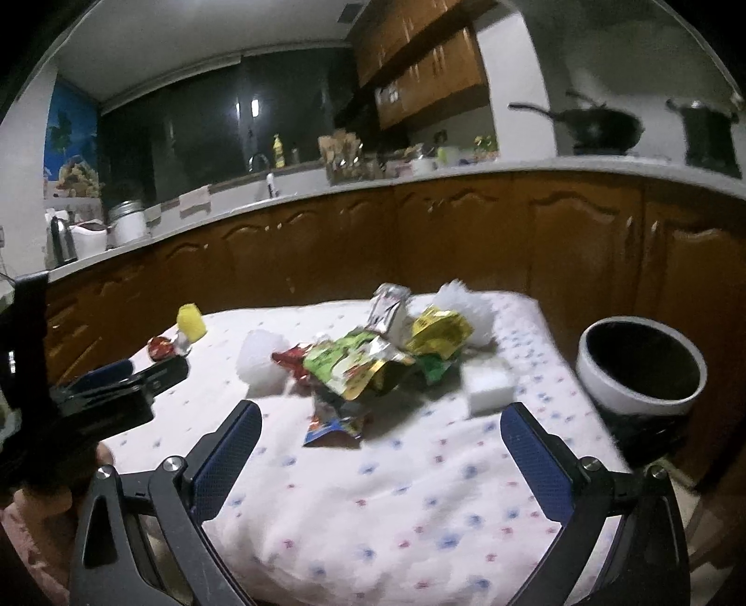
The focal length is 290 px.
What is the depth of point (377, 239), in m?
1.65
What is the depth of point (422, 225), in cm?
140.2
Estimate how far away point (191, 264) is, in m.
1.30
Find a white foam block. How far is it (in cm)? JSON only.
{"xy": [488, 382], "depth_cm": 27.0}
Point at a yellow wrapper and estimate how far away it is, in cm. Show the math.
Position in the image: (441, 333)
Endpoints: (412, 325), (464, 343)
Apparent span = √((464 − 412)² + (343 − 325)²) = 55 px
True span ≈ 6.1 cm
Depth = focal length × true span / apparent span = 290 × 6.1 / 55 = 32.2 cm
